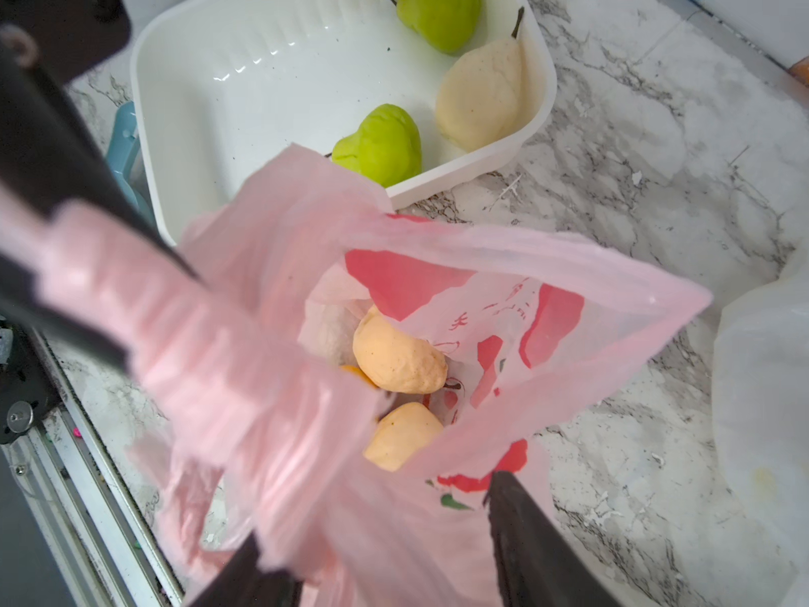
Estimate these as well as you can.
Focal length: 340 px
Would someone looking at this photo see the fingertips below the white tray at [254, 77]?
yes
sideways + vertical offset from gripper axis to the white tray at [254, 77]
left: 16.0 cm, up: 12.8 cm
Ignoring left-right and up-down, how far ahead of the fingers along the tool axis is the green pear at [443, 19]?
33.2 cm
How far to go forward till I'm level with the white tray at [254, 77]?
38.2 cm
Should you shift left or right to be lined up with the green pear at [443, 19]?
right
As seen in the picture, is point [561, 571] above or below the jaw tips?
below
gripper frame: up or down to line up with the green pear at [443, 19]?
up
